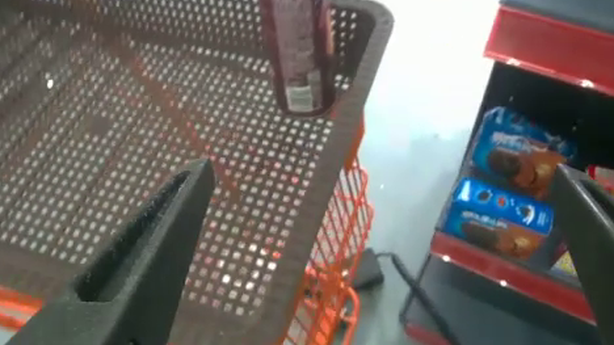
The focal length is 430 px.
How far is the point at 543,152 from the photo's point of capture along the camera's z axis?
619mm

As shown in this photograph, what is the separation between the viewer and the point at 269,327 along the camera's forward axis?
0.281 meters

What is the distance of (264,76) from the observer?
1.578 ft

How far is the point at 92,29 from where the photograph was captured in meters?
0.544

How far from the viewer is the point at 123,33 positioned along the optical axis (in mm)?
536

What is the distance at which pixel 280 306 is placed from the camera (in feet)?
0.940
